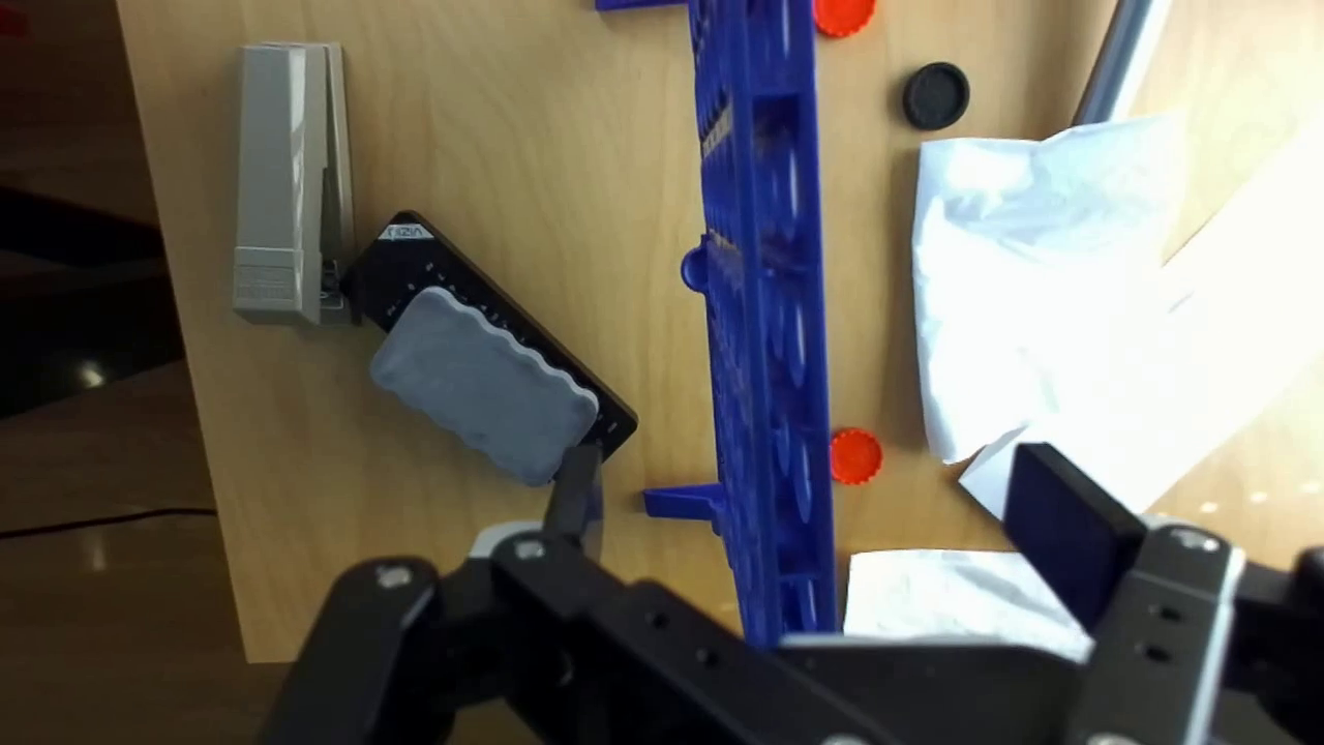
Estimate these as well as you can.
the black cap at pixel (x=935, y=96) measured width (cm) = 3.2
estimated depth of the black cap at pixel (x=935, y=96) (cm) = 36.1
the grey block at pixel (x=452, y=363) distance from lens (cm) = 36.3
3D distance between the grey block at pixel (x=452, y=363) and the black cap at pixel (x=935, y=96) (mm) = 263
